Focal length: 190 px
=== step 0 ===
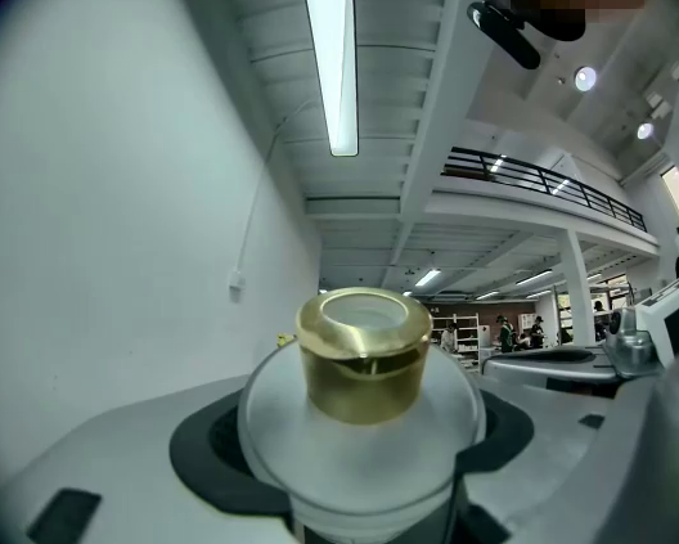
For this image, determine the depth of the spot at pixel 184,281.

approximately 0.68 meters

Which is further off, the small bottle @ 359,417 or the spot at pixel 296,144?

the spot at pixel 296,144

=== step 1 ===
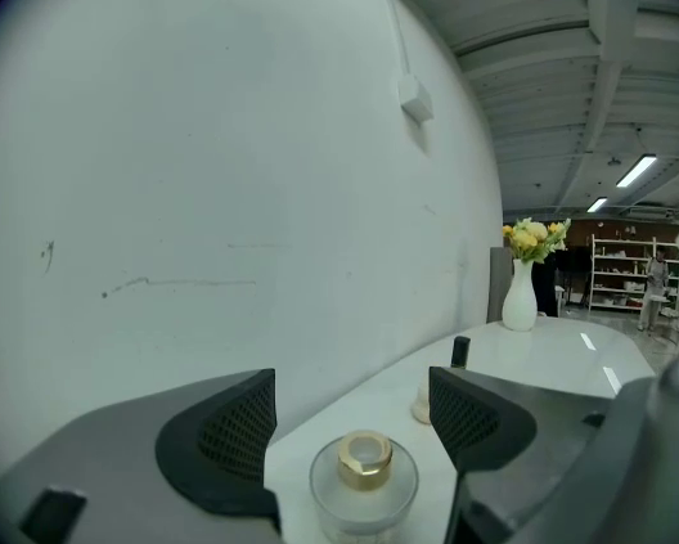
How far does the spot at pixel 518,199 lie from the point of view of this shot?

approximately 3.38 meters

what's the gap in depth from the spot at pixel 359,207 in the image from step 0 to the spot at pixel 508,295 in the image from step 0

approximately 2.48 meters

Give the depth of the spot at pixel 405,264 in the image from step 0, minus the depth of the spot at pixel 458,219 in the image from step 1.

3.22 meters

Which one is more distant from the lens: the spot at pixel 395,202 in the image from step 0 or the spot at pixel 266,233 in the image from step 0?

the spot at pixel 395,202 in the image from step 0

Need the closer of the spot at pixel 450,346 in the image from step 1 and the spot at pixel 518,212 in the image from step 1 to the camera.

the spot at pixel 450,346 in the image from step 1

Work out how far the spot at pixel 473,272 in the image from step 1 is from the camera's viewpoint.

approximately 0.74 meters

